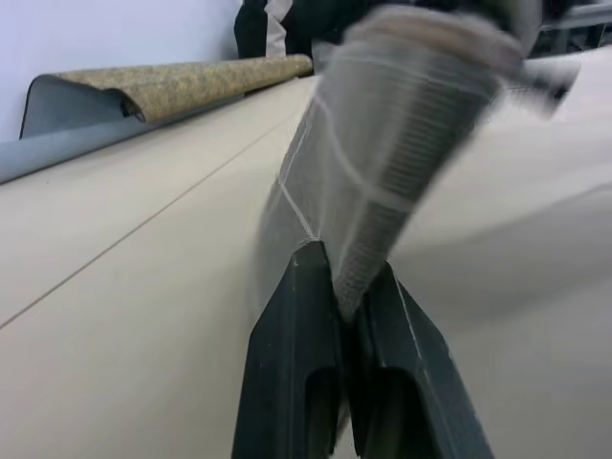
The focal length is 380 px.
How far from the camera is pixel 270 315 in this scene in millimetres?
64

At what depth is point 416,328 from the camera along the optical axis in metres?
0.063

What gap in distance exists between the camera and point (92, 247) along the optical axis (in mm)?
281

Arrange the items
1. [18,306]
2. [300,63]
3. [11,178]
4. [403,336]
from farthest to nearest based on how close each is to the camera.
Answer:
1. [300,63]
2. [11,178]
3. [18,306]
4. [403,336]

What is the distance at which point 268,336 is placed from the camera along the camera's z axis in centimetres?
6.3

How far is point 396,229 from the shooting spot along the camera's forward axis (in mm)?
67

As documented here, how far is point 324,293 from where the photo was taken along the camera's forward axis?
0.212 ft

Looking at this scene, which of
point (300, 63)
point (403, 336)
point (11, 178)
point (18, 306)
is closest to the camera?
point (403, 336)

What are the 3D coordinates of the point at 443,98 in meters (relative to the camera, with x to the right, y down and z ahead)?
(0.023, -0.022, 0.063)

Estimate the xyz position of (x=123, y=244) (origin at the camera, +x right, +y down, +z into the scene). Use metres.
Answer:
(-0.136, 0.010, 0.278)

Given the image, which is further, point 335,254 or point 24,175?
point 24,175

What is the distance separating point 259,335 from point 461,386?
34mm

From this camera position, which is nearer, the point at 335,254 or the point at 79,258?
the point at 335,254

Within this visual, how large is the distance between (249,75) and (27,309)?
590mm

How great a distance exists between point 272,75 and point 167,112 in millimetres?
309

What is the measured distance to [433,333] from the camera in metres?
0.064

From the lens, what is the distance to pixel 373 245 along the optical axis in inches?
2.63

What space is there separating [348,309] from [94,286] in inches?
8.76

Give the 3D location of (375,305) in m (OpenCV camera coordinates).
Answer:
(0.012, 0.013, 0.064)

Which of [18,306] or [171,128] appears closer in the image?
[18,306]

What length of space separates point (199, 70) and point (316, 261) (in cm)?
60.4

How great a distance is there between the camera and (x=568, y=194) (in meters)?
0.245

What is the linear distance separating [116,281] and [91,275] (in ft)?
0.078
